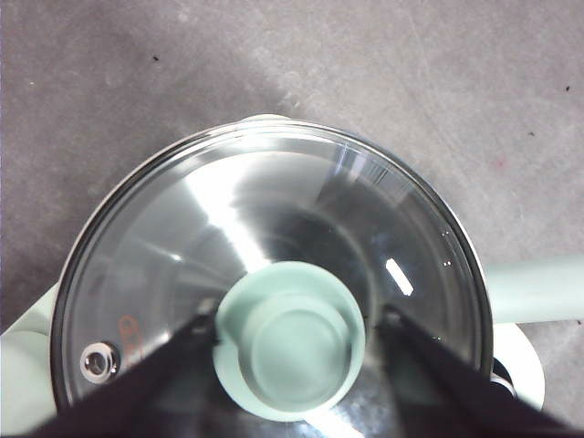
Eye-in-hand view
Which is at less depth: the spot at x=94, y=26 or the spot at x=156, y=225?
The spot at x=156, y=225.

Which is at less depth: the spot at x=338, y=192 or the spot at x=31, y=298?
The spot at x=338, y=192.

The spot at x=408, y=161 is how far from the camera? Roughly is fine. Spell it out.
Thirty-two centimetres.

How far off is the spot at x=211, y=75 from whoever took this picture? Roughly is fine. Spell it out.
Thirty-one centimetres.

What's the depth to the spot at x=419, y=85? Roughly is fine. Spell it out.
Thirty-three centimetres.

The spot at x=156, y=225 and the spot at x=31, y=298: distance? Roughly is fine. Spell it out.
Nineteen centimetres.

